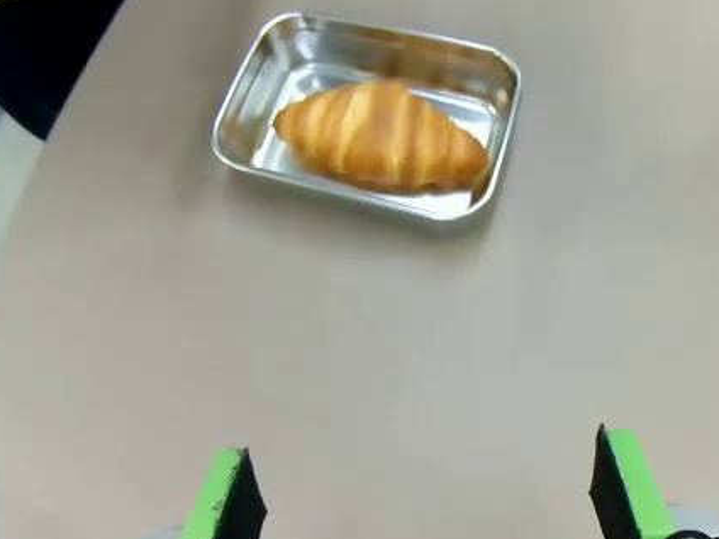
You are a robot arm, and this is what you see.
nearer the camera, point (68, 456) or point (462, 21): point (68, 456)
the steel tin at (251, 114) distance from viewpoint: 43 cm
point (426, 439) camera range: 37 cm
point (341, 214) depth value: 42 cm
